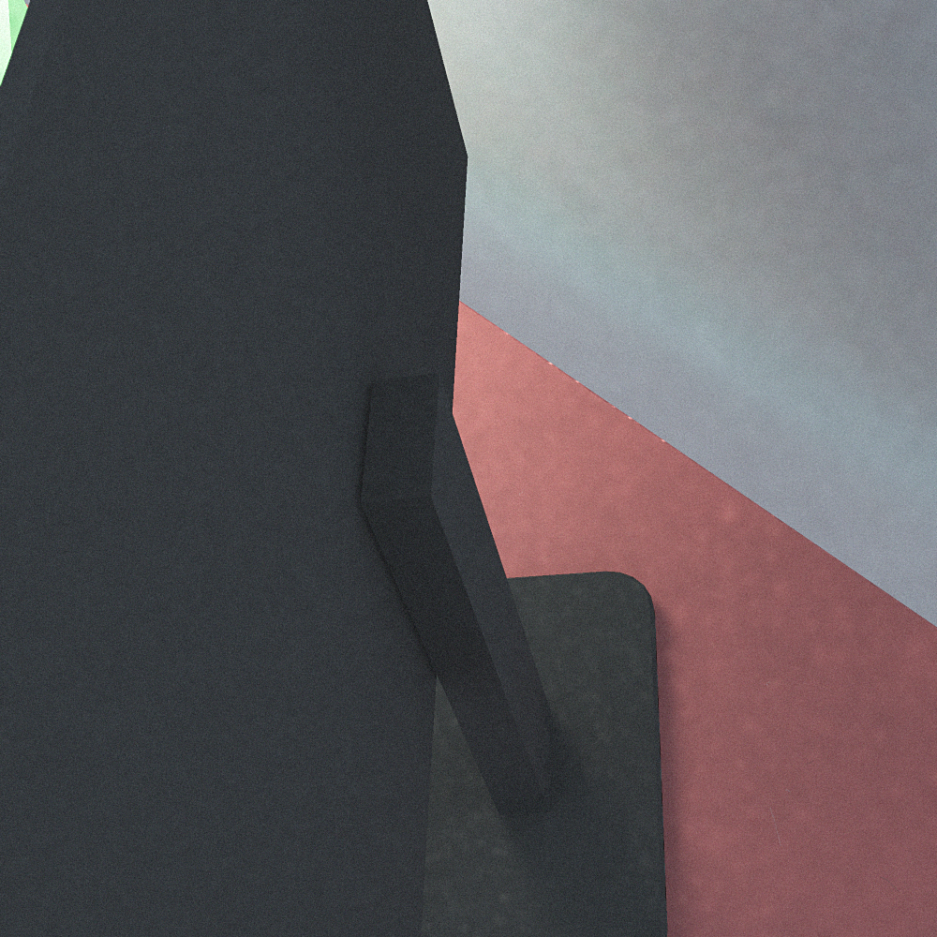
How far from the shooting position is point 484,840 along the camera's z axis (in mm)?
712

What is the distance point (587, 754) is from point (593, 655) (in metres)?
0.056

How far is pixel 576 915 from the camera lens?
26.81 inches

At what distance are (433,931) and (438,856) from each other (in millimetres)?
37

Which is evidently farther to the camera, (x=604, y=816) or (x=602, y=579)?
(x=602, y=579)

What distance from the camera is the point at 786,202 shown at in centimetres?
75.0

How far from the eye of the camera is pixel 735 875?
2.257 ft

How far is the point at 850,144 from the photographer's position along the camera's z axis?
68.1 cm

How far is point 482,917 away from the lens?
68.9 cm

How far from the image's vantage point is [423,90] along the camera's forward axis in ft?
2.255

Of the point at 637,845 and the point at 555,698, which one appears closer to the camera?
the point at 637,845

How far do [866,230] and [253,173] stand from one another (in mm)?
389

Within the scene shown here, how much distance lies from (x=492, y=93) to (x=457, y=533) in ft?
1.473

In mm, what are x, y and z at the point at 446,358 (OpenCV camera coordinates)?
(-10, -52, 690)

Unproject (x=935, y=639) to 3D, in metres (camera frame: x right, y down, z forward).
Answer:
(0.236, 0.086, 0.739)

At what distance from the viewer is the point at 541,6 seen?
80.3 centimetres

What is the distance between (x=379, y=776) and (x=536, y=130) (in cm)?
50.8

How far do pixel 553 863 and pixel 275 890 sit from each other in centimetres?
33.0

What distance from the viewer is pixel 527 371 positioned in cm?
89.6

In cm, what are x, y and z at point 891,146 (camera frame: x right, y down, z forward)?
(19.1, -14.5, 66.0)
